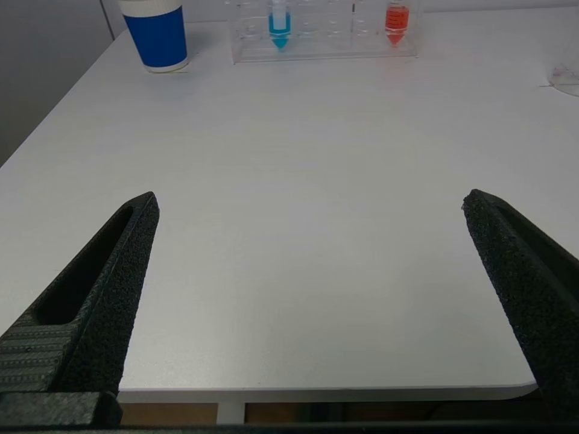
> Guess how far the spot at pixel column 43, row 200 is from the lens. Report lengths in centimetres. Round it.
33 centimetres.
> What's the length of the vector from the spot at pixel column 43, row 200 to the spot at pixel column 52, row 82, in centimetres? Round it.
58 centimetres.
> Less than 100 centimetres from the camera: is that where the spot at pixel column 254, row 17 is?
Yes.
